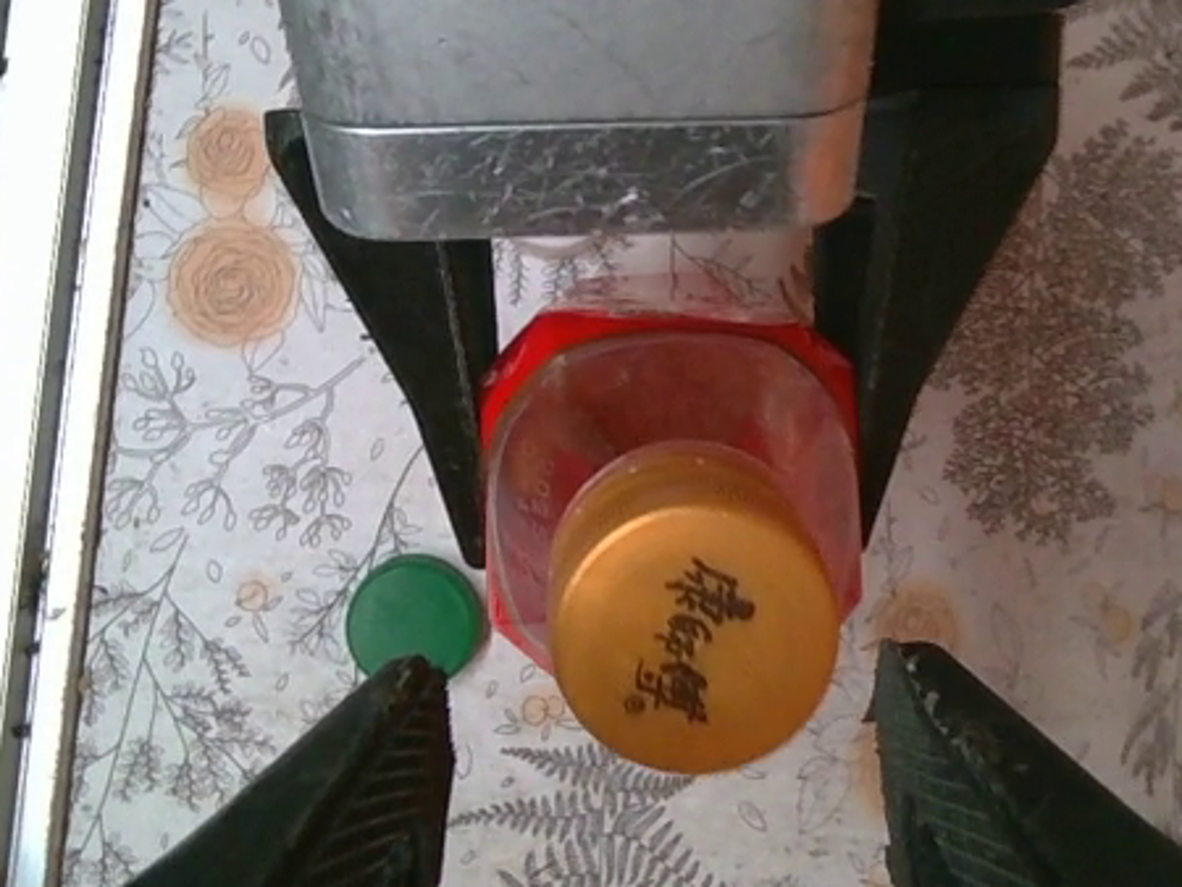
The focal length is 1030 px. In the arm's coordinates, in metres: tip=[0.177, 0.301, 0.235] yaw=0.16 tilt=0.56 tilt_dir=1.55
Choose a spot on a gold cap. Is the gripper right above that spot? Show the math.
Gold cap: pixel (694, 607)
Where the gripper would land: (657, 682)
Offset right in the image ≈ 0.003 m
Offset up in the image ≈ 0.008 m
Image right, in the arm's axes = (cos(yaw), sin(yaw)) = (cos(0.16), sin(0.16)) = (0.987, 0.159)
Image up, in the arm's axes = (-sin(yaw), cos(yaw)) = (-0.159, 0.987)
Move = offset right × image right + offset up × image up = 0.003 × (0.987, 0.159) + 0.008 × (-0.159, 0.987) = (0.002, 0.008) m
Goal = tip + move = (0.177, 0.301) + (0.002, 0.008) = (0.179, 0.309) m
Length of the move = √(0.002² + 0.008²) = 0.008 m
Lined up (within 0.02 m)? 0.008 < 0.02, so yes
